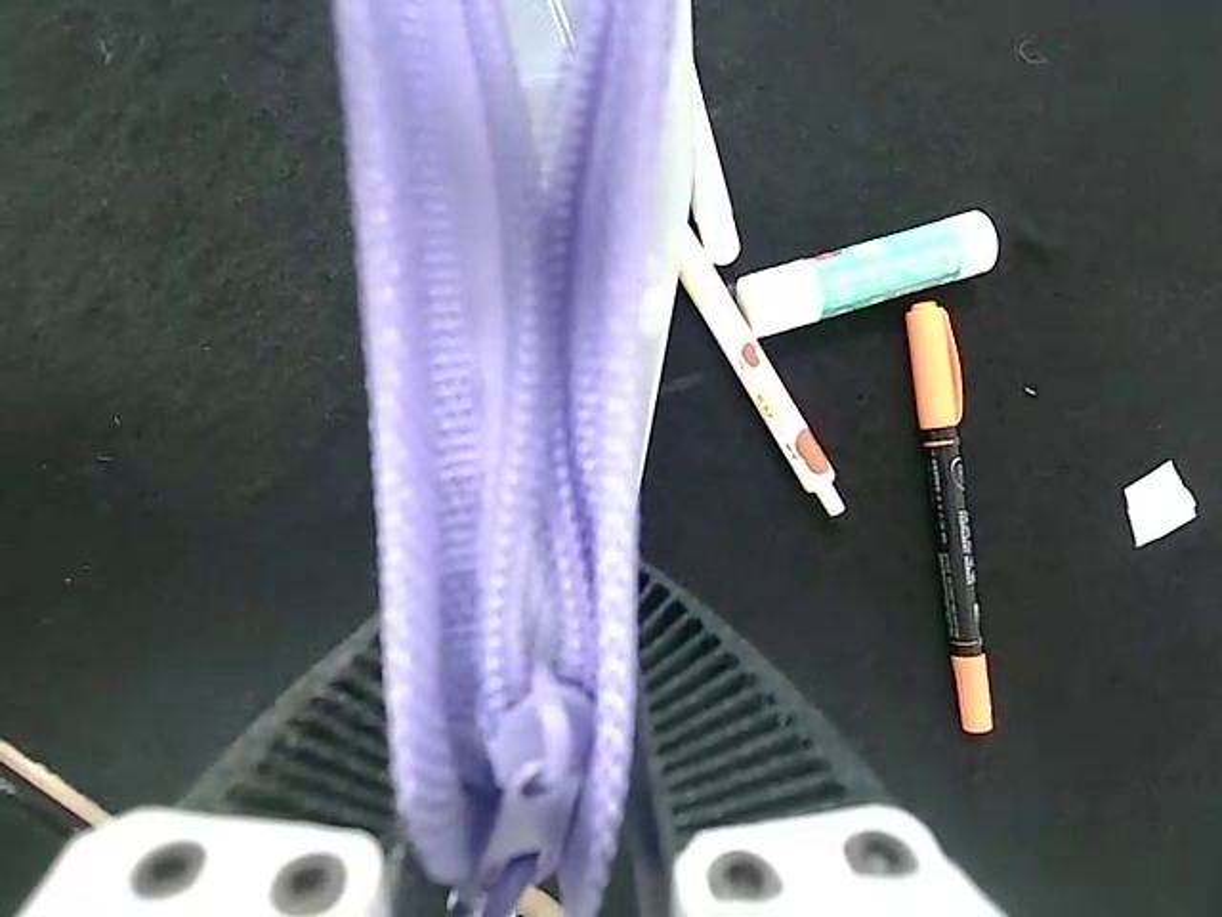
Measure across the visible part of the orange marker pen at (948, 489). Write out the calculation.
Real size ~ 14.0 cm
Endpoints: (928, 300), (976, 733)
Size in pixels = sqrt((976 - 928)**2 + (733 - 300)**2) = 436 px
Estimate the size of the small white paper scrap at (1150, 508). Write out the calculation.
Real size ~ 2.2 cm
Endpoints: (1130, 521), (1185, 487)
Size in pixels = sqrt((1185 - 1130)**2 + (521 - 487)**2) = 65 px
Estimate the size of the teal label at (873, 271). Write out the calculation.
Real size ~ 4.6 cm
Endpoints: (819, 287), (959, 247)
Size in pixels = sqrt((959 - 819)**2 + (287 - 247)**2) = 146 px
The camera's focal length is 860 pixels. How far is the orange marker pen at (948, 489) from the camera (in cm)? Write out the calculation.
Depth = focal length * real size / size in pixels = 860 * 14.0 / 436 = 27.6 cm
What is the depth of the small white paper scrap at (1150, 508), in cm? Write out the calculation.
Depth = focal length * real size / size in pixels = 860 * 2.2 / 65 = 29.1 cm
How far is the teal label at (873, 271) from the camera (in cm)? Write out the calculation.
Depth = focal length * real size / size in pixels = 860 * 4.6 / 146 = 27.1 cm
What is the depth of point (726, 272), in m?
0.275
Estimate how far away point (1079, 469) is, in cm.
28.6
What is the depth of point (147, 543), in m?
0.259
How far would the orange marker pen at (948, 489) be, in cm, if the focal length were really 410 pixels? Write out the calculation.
Depth = focal length * real size / size in pixels = 410 * 14.0 / 436 = 13.2 cm
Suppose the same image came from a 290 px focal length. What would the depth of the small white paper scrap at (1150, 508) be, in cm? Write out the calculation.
Depth = focal length * real size / size in pixels = 290 * 2.2 / 65 = 9.8 cm
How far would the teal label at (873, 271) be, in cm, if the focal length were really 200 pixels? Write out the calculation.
Depth = focal length * real size / size in pixels = 200 * 4.6 / 146 = 6.3 cm
